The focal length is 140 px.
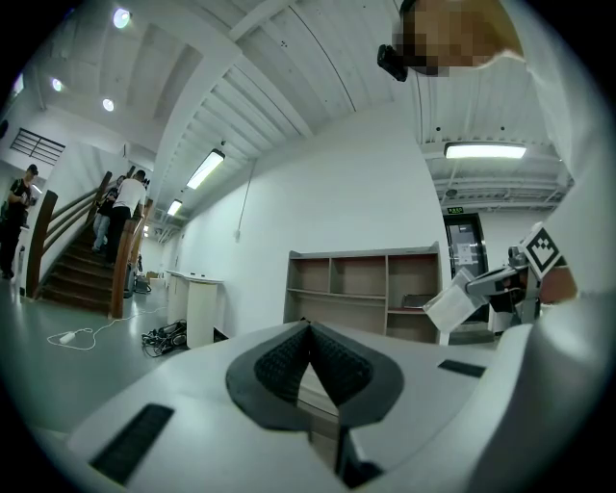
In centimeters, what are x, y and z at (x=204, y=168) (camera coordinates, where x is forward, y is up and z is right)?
(176.7, 117.6, -153.2)

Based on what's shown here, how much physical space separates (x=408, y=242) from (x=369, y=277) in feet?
1.042

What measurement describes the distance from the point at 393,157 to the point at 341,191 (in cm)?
48.6

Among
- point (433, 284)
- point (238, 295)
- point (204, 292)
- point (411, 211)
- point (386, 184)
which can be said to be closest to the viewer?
point (433, 284)

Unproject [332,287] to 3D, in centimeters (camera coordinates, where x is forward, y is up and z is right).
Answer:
(82.2, -23.6, 15.2)

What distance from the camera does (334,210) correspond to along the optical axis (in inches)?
42.47

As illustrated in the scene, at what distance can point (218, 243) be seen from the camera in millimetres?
2057

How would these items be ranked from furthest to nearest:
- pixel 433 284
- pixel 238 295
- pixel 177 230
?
pixel 177 230
pixel 238 295
pixel 433 284

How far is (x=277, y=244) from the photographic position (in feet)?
4.365

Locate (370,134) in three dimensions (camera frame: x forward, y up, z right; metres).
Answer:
(1.050, 1.014, 0.570)

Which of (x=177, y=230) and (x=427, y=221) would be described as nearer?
(x=427, y=221)

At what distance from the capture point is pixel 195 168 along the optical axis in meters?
2.238

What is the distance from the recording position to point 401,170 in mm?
848

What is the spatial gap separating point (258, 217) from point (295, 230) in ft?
2.005

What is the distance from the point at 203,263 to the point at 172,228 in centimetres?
375.5

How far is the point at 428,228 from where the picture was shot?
70.1 cm

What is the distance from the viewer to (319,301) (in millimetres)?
955

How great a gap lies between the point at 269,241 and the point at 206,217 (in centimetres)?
232.3

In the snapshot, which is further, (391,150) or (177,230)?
(177,230)

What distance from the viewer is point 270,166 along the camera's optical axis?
1.767 meters

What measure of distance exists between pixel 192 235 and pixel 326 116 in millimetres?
3851

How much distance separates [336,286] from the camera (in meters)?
0.860

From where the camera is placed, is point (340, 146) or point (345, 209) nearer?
point (345, 209)
